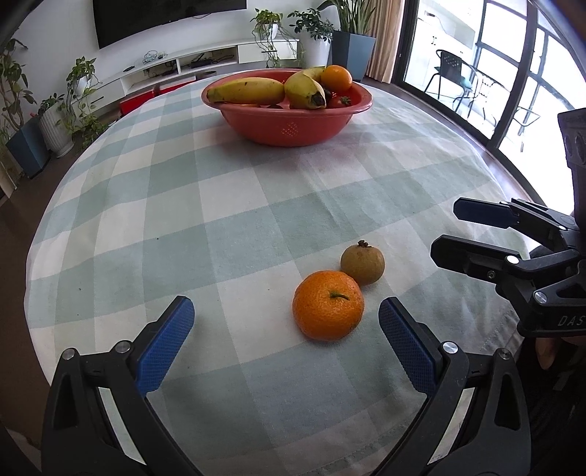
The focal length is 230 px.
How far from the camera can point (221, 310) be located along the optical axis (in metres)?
0.130

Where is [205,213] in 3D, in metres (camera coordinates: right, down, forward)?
(-0.065, -0.017, 0.176)

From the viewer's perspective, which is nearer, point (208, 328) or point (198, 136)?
point (208, 328)

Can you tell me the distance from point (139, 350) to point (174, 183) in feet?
0.566

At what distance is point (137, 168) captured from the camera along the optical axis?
212mm

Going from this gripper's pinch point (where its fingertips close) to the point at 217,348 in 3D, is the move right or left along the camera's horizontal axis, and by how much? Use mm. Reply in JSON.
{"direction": "left", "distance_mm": 39}

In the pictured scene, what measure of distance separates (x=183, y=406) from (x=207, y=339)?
0.152 feet

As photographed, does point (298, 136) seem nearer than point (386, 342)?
No

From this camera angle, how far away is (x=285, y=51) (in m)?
1.448

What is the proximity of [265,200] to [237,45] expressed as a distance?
6.114 feet

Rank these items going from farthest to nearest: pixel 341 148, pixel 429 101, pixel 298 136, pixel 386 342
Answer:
pixel 429 101 → pixel 341 148 → pixel 298 136 → pixel 386 342

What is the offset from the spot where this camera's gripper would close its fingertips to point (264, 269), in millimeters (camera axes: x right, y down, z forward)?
(-13, -12, 17)

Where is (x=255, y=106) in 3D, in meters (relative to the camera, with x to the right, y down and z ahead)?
(-0.029, -0.122, 0.191)

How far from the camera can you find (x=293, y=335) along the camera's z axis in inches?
4.80

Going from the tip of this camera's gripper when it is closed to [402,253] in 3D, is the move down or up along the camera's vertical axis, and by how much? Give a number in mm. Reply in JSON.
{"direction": "up", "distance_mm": 20}

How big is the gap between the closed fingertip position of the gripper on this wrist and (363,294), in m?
0.051

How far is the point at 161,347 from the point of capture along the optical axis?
0.074 m

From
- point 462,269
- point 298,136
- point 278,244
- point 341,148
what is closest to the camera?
point 462,269

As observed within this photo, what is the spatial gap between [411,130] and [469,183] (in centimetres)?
12.1

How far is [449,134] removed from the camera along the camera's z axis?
11.53 inches

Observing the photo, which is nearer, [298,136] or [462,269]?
[462,269]

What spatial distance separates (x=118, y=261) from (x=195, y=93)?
37.0 cm

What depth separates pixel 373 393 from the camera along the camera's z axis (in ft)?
0.320

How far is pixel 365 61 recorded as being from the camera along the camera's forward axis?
1.652 m

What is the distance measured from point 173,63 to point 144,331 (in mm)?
2203

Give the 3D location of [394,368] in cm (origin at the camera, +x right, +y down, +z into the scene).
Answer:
(6.5, 8.0, 10.6)

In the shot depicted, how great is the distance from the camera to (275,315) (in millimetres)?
129
